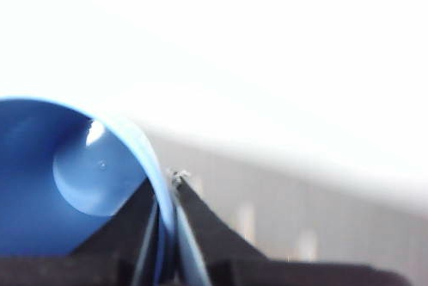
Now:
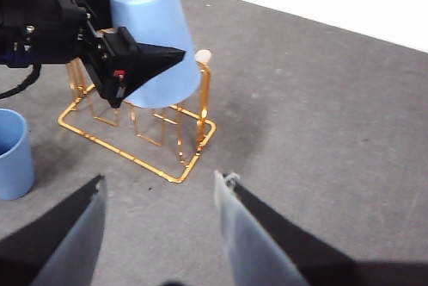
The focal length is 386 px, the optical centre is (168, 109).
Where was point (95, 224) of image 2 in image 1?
on the gripper
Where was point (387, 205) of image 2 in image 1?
out of view
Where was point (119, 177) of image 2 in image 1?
out of view
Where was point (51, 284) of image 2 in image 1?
on the gripper
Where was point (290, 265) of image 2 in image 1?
on the gripper
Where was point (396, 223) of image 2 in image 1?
out of view
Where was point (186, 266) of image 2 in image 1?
out of view
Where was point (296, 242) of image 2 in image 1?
on the gripper
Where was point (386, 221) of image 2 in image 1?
out of view
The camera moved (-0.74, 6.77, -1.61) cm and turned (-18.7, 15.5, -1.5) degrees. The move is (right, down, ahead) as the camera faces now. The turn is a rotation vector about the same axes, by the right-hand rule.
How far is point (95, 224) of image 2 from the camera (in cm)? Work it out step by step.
Same point in image 1: it moves with the camera, so can't triangulate
Depth ~ 11.1 cm
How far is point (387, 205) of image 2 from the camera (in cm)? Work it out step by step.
Same point in image 1: out of view, so can't triangulate
Depth ~ 52.9 cm
